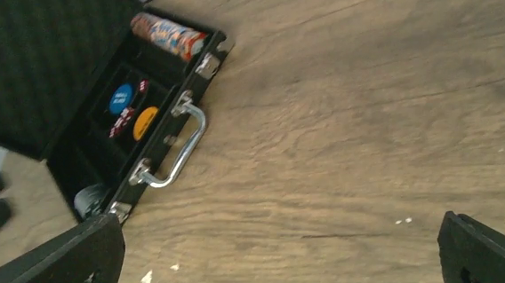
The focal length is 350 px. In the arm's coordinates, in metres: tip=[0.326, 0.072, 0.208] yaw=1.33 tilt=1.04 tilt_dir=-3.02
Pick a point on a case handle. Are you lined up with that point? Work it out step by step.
Case handle: pixel (140, 176)
Where the gripper would land if it went straight down: (424, 274)
Error right in the picture ≈ -0.294 m
Error up in the picture ≈ 0.110 m
Picture right, in the arm's axes = (cos(yaw), sin(yaw)) = (cos(1.33), sin(1.33)) = (0.238, 0.971)
Picture up, in the arm's axes = (-sin(yaw), cos(yaw)) = (-0.971, 0.238)
Move = error right × picture right + error up × picture up = -0.294 × (0.238, 0.971) + 0.110 × (-0.971, 0.238) = (-0.177, -0.259) m
Target = tip + move = (0.326, 0.072) + (-0.177, -0.259) = (0.149, -0.187) m
Length of the move = √((-0.177)² + (-0.259)²) = 0.314 m
Lined up (within 0.02 m)? 0.314 ≥ 0.02, so no
